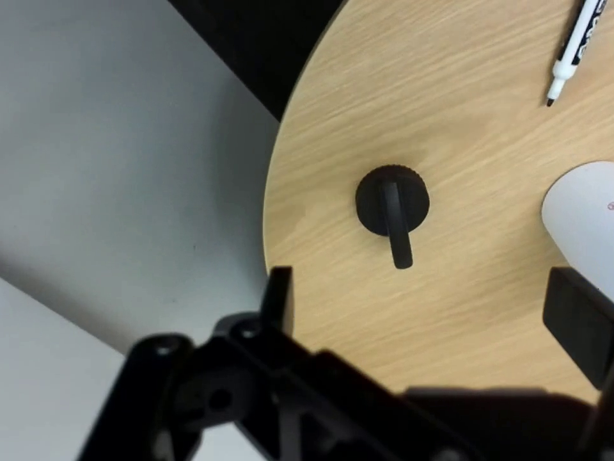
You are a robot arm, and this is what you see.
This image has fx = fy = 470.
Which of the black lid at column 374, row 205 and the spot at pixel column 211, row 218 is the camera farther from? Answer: The spot at pixel column 211, row 218.
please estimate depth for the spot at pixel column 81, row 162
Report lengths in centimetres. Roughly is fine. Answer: It's 51 centimetres away.
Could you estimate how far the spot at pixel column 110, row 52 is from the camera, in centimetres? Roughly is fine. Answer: 68 centimetres or so.
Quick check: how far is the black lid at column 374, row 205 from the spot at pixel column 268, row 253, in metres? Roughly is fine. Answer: About 0.13 metres apart.
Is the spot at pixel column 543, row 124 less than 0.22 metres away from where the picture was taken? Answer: No
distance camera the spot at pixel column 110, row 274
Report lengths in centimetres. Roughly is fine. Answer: 46 centimetres from the camera.
